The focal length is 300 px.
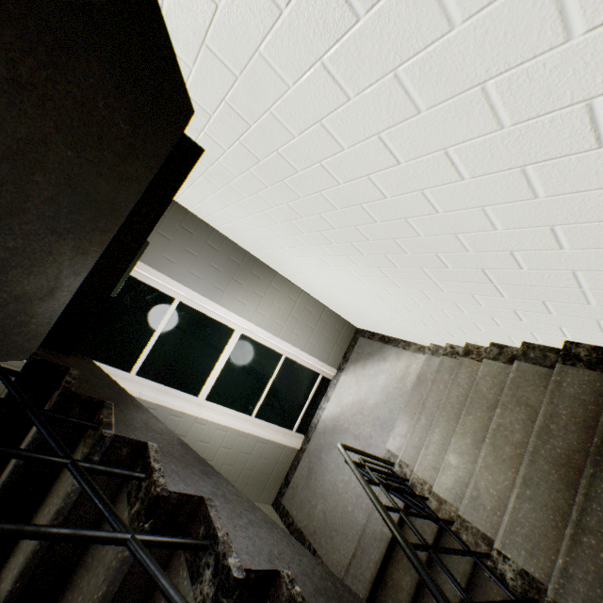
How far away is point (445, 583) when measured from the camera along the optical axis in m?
2.92

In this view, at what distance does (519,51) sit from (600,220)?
69cm

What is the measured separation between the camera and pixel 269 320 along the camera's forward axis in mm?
4164

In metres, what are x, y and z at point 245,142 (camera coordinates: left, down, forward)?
(0.31, -0.89, 1.69)

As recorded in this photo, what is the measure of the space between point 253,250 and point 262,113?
2.35m

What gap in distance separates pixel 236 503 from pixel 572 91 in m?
1.65

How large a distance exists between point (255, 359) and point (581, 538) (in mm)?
3523

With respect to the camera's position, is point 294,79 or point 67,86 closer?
point 67,86

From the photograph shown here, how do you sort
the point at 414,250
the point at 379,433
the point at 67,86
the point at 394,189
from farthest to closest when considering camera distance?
1. the point at 379,433
2. the point at 414,250
3. the point at 394,189
4. the point at 67,86

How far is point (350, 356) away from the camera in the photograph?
15.8 feet

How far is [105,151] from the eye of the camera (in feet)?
4.03

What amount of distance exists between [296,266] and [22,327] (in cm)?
250

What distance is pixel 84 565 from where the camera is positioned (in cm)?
110

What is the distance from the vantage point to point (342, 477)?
3879mm

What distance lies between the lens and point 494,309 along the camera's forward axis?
2080mm

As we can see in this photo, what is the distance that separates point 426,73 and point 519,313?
1.67 meters

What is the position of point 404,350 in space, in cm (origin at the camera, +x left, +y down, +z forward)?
(-141, 68, 412)

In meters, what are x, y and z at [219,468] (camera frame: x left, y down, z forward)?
(1.10, 2.22, 4.01)

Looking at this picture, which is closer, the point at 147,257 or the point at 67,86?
the point at 67,86

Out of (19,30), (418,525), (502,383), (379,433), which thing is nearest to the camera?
(19,30)

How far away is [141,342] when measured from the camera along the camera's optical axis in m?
3.53

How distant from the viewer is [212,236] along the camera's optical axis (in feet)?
11.9

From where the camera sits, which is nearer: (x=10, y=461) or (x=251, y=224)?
(x=10, y=461)
